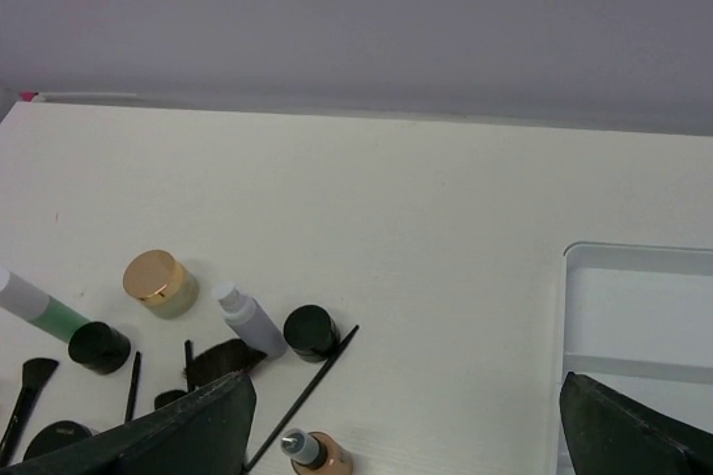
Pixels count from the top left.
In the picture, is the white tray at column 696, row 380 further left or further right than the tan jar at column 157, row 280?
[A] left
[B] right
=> [B]
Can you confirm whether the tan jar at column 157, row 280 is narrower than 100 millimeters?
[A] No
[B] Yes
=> [B]
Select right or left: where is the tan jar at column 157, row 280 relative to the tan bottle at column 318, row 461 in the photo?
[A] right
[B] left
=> [B]
